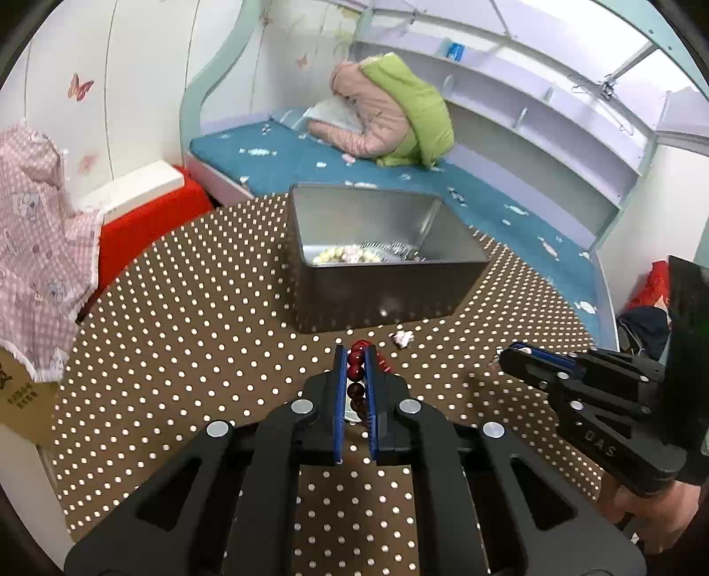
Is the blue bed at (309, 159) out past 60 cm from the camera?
yes

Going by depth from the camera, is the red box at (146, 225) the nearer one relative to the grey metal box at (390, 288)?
no

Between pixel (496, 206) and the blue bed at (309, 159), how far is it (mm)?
914 mm

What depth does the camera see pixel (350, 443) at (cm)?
14.5 cm

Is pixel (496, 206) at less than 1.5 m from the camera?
yes

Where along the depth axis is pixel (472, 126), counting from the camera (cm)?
125.9 cm

